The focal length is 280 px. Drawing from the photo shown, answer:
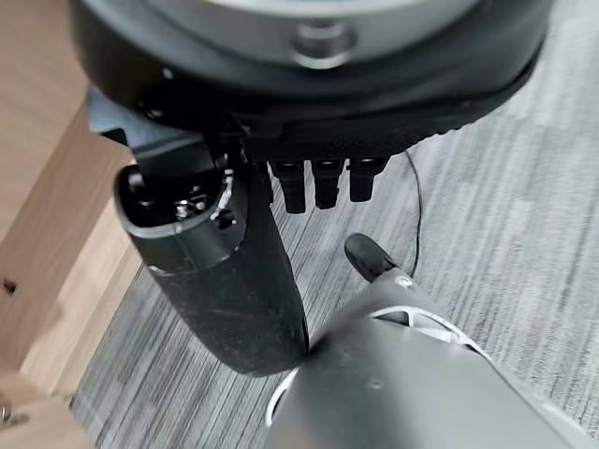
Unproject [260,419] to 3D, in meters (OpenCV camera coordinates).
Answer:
(-0.070, 0.354, 0.531)

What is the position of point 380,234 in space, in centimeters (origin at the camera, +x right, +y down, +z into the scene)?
(16.7, 0.3, 56.8)

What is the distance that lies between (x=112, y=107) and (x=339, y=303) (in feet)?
1.768

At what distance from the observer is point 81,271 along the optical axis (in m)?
0.570

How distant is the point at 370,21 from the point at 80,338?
726mm

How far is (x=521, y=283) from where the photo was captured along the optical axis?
0.513 meters

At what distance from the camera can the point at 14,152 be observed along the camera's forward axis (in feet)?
1.893

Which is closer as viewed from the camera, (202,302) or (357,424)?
(202,302)

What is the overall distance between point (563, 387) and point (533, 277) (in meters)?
0.191

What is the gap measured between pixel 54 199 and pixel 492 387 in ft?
2.567

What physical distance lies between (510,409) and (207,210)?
5.59 inches

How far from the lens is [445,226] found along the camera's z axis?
1.810 feet

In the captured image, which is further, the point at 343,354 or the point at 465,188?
the point at 465,188

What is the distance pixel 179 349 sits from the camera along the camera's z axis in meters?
0.580

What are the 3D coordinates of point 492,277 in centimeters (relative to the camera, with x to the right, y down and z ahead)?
(36.3, 8.3, 52.2)

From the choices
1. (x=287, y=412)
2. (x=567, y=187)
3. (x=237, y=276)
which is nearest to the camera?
(x=237, y=276)

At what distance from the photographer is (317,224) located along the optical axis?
593 millimetres

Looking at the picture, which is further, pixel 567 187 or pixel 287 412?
pixel 567 187

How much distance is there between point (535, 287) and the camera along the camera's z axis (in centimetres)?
50.8

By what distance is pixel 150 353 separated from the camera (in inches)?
23.11

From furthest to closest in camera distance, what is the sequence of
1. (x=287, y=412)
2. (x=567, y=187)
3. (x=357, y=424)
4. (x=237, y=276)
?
(x=567, y=187), (x=287, y=412), (x=357, y=424), (x=237, y=276)

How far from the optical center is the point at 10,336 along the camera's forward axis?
560mm

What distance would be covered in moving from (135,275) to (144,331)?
0.124 meters
